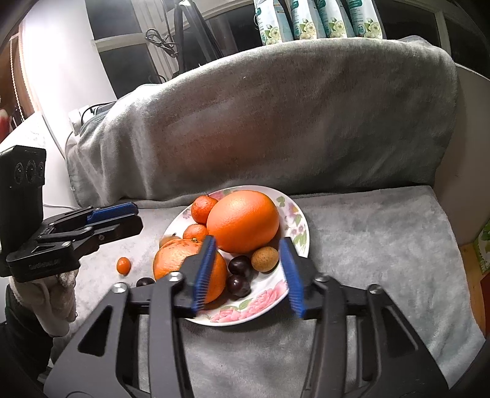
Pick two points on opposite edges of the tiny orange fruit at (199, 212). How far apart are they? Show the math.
Real size ≈ 3.4 cm
Endpoints: (195, 221), (208, 196)
Apparent size = sqrt((208 - 195)^2 + (221 - 196)^2) = 28 px
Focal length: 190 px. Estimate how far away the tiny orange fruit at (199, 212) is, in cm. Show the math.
Distance from the camera = focal length * real size / apparent size = 190 * 3.4 / 28 = 23.1 cm
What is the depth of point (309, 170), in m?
0.224
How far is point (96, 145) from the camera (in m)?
0.268
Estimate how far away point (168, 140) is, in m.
0.232
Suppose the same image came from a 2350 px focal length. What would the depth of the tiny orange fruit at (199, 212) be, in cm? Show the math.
Distance from the camera = focal length * real size / apparent size = 2350 * 3.4 / 28 = 285.4 cm
